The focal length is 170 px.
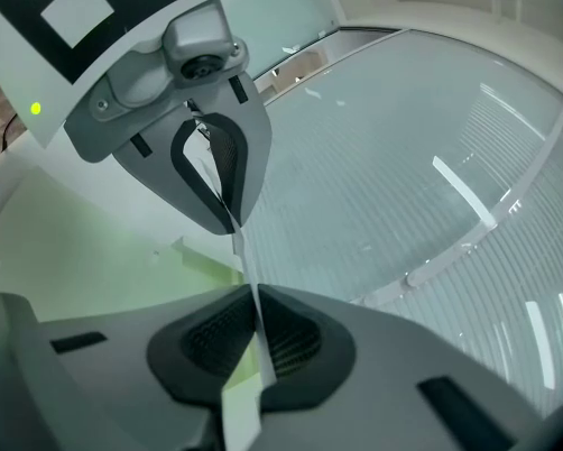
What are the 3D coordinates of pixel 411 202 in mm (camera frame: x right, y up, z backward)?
(313, 46, -364)

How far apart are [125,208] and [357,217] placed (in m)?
0.521

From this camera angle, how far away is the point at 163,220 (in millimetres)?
322

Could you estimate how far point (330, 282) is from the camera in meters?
0.386

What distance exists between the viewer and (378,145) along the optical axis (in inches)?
18.00

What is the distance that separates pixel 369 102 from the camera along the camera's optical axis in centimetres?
53.1

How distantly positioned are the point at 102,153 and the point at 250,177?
0.342ft

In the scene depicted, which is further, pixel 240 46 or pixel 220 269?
pixel 220 269

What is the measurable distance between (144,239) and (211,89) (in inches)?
11.96

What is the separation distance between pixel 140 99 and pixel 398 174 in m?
0.524

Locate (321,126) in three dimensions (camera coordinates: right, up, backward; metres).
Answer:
(0.168, 0.385, -0.598)

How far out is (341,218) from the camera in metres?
0.435

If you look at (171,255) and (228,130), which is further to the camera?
(171,255)

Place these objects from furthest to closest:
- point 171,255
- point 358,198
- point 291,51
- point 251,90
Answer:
point 291,51
point 358,198
point 171,255
point 251,90

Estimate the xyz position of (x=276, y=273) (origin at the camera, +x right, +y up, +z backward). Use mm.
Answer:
(-12, -127, -451)

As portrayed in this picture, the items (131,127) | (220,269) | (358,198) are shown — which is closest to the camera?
(131,127)

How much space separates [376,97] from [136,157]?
797mm

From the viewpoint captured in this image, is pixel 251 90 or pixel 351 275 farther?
pixel 351 275

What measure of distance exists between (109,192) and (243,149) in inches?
12.66

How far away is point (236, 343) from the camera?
0.068m

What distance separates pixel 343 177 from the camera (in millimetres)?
477

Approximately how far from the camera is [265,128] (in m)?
0.109

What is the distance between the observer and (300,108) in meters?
0.709
